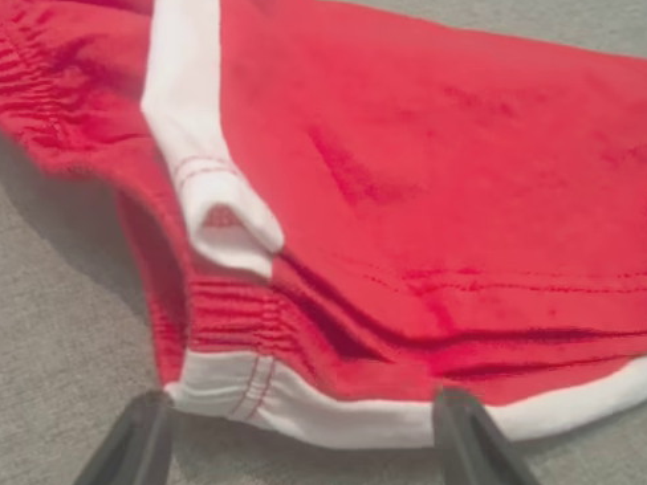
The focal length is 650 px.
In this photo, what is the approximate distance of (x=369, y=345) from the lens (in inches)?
5.40

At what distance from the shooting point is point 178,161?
0.134m

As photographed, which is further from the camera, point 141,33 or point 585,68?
point 585,68

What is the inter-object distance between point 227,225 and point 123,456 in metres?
0.051

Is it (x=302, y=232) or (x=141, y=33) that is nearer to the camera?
(x=302, y=232)

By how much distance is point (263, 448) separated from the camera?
5.64 inches

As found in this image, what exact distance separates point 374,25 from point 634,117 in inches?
3.48

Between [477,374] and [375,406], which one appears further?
[477,374]

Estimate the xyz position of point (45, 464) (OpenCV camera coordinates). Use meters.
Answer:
(-0.061, 0.048, 0.135)

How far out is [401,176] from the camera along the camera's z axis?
17.9cm

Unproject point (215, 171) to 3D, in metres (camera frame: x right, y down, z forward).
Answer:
(-0.021, -0.013, 0.128)

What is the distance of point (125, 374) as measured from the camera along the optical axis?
0.502ft

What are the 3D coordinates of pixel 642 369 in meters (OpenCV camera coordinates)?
(0.078, 0.031, 0.158)

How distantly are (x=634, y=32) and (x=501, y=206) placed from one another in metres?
0.170

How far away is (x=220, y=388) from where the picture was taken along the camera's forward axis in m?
0.120

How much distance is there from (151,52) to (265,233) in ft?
0.196

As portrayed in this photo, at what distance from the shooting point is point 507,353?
15.5cm

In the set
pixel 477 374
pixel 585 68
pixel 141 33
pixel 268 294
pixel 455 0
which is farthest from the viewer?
pixel 455 0

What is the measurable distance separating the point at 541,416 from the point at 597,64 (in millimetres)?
122

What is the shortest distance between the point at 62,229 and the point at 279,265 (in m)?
0.089

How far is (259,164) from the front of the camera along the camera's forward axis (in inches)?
5.73

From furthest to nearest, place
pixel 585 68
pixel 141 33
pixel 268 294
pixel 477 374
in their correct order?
1. pixel 585 68
2. pixel 141 33
3. pixel 477 374
4. pixel 268 294

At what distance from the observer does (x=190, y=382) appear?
119 mm
